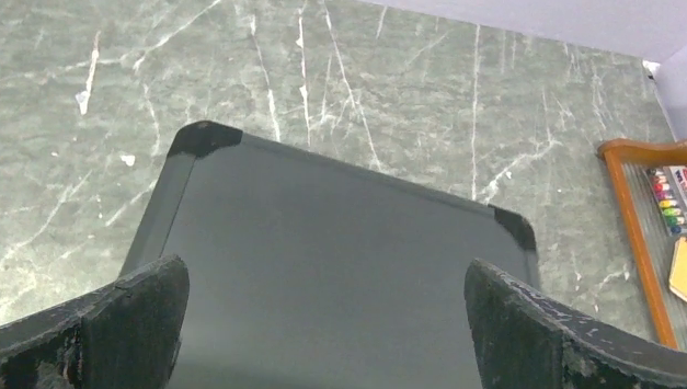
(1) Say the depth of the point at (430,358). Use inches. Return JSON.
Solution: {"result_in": 13.9}
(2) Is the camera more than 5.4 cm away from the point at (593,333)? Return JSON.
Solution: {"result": true}
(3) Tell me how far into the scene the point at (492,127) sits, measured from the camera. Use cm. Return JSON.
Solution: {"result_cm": 62.4}
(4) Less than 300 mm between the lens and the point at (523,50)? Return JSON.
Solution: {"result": false}
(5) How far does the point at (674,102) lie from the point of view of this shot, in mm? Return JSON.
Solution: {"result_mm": 780}
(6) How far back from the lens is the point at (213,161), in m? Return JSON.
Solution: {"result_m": 0.374}
